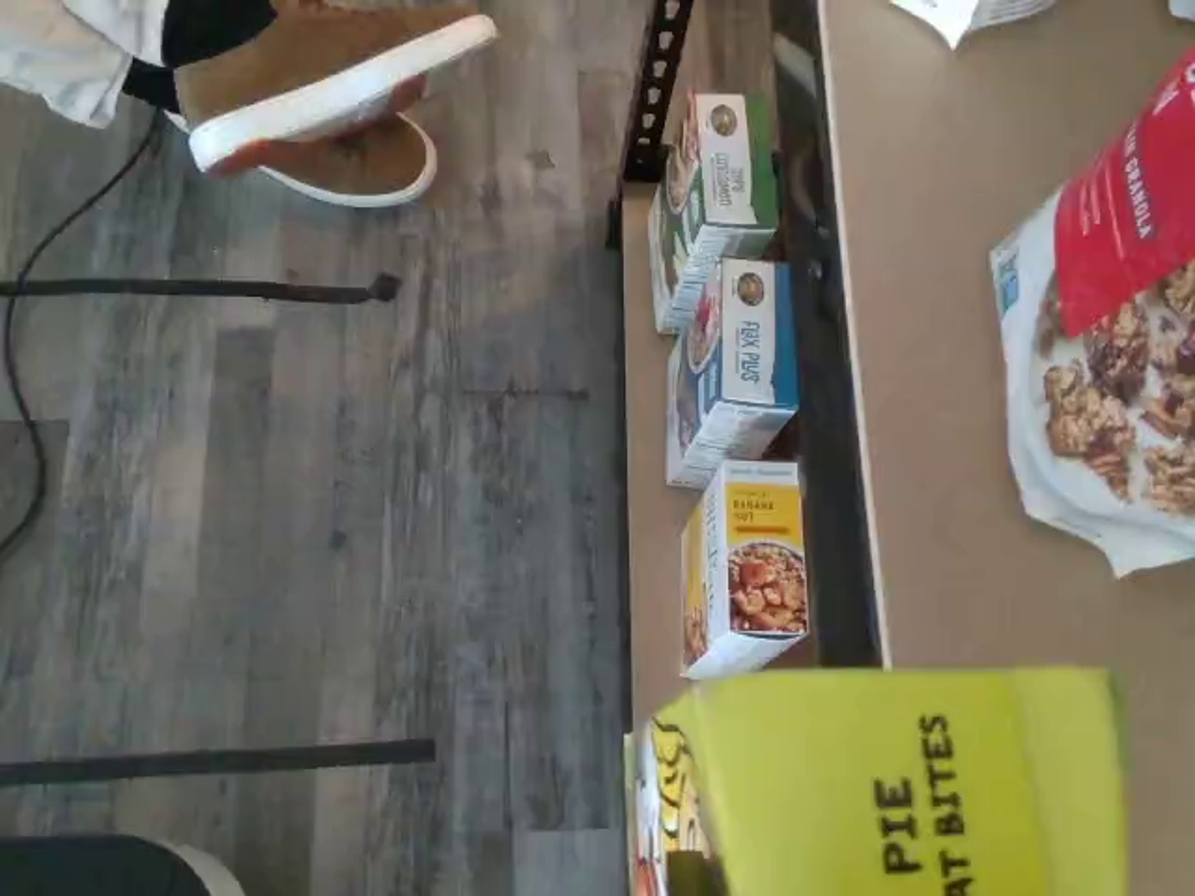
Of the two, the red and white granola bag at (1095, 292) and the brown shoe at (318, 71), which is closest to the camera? The red and white granola bag.
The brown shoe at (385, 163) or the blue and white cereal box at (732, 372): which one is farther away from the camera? The brown shoe.
